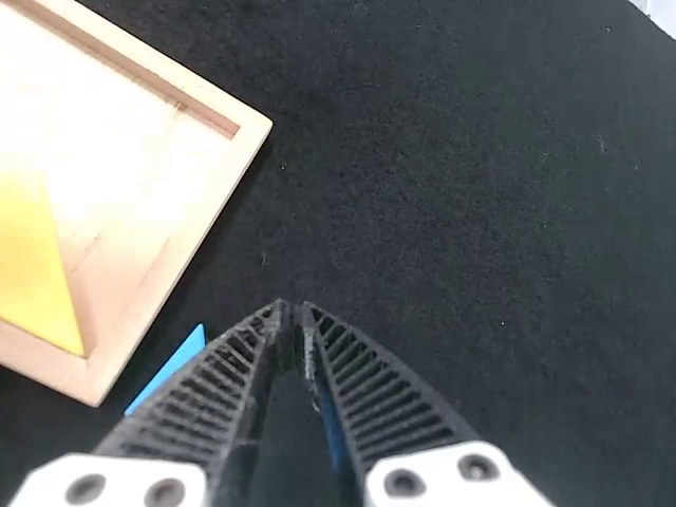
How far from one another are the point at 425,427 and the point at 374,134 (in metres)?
0.15

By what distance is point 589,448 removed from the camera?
7.90 inches

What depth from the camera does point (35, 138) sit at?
0.16 meters

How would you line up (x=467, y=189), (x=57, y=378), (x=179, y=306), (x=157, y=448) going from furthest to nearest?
(x=467, y=189) > (x=179, y=306) > (x=57, y=378) > (x=157, y=448)

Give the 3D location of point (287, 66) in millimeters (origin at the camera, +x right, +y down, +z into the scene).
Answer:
(-20, -80, 214)

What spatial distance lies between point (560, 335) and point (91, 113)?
0.698 ft

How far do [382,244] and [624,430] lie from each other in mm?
135

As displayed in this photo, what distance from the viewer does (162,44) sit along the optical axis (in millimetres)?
195

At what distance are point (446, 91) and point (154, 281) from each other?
0.17 m

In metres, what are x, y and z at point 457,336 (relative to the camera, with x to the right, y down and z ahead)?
(0.052, 0.037, 0.197)

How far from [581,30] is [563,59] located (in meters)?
0.04

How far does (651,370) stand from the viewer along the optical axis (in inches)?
8.98

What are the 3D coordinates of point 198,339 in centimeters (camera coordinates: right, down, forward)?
(-4.3, 3.0, 15.6)

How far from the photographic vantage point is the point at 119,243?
0.532ft

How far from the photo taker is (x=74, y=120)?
17.1 cm

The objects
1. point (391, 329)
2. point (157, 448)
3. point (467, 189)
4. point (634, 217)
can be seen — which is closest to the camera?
point (157, 448)

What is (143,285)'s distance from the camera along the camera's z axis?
15.8 cm

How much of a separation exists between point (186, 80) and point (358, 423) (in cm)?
15.0

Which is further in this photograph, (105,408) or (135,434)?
(105,408)

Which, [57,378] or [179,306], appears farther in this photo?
[179,306]

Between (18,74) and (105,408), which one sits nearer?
(105,408)

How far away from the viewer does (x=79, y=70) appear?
0.584 ft

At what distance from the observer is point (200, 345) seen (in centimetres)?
15.5
